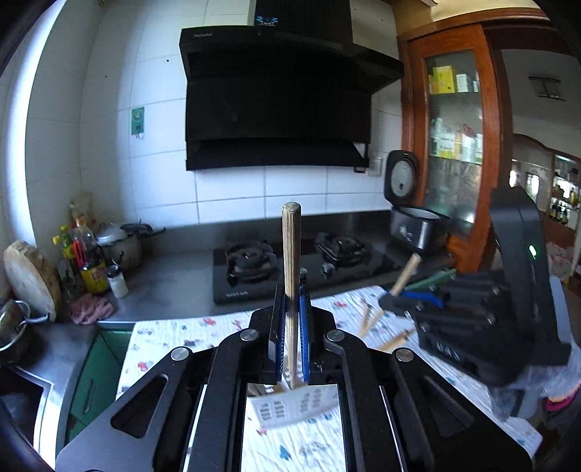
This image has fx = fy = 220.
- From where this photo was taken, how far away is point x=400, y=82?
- Approximately 105.3 cm.
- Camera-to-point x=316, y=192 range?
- Depth: 115.2 cm.
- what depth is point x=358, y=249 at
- 97.7 cm or so.
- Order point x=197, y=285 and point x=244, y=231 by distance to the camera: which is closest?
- Going with point x=197, y=285.
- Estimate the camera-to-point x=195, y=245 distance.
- Approximately 101.5 cm.
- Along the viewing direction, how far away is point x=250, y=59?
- Looks like 64.0 cm.
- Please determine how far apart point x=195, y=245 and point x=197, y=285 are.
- It comes to 33.0 cm.
